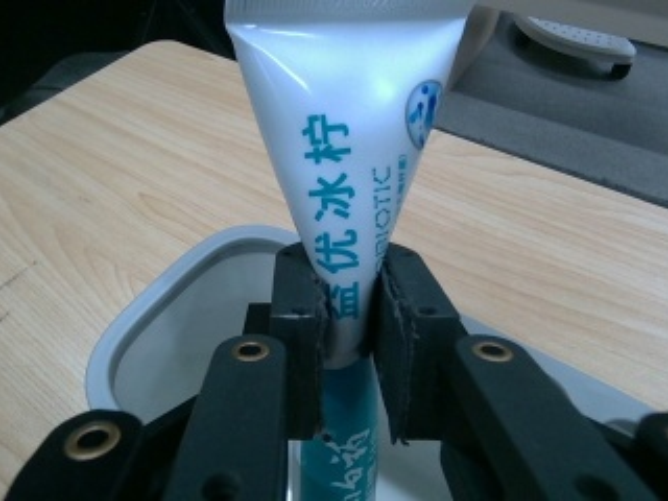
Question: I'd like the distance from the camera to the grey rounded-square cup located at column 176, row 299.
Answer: 137 mm.

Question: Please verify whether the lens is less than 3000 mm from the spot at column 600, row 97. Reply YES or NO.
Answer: YES.

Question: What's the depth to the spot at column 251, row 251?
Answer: 148 mm.

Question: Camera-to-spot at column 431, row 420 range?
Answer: 80 mm.

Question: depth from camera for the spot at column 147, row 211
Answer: 302 mm.

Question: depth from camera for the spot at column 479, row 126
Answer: 1380 mm.

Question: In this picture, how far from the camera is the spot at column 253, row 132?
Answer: 360 mm.

